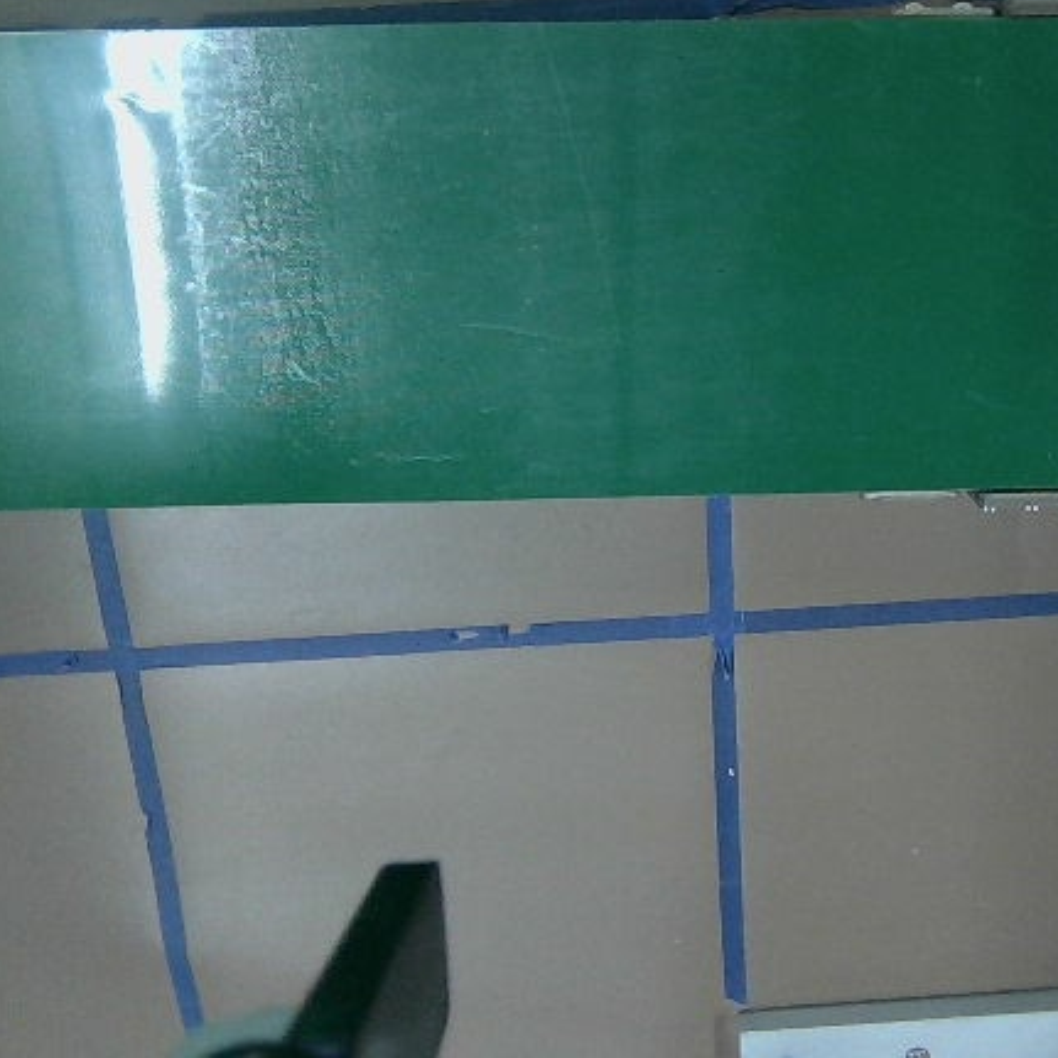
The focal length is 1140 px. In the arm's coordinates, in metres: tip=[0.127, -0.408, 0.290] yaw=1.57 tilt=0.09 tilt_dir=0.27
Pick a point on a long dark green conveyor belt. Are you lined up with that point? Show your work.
Long dark green conveyor belt: at (779, 254)
Going straight down, the gripper lands at: (711, 463)
Gap right in the image ~ 0.021 m
Gap up in the image ~ 0.082 m
Image right, in the arm's axes = (cos(yaw), sin(yaw)) = (cos(1.57), sin(1.57)) = (0.001, 1.000)
Image up, in the arm's axes = (-sin(yaw), cos(yaw)) = (-1.000, 0.001)
Move = gap right * image right + gap up * image up = 0.021 * (0.001, 1.000) + 0.082 * (-1.000, 0.001) = (-0.082, 0.021) m
New position = tip + move = (0.127, -0.408) + (-0.082, 0.021) = (0.045, -0.387) m
Length of the move = sqrt((-0.082)**2 + 0.021**2) = 0.085 m
Lined up (within 0.02 m)? 0.085 >= 0.02, so no
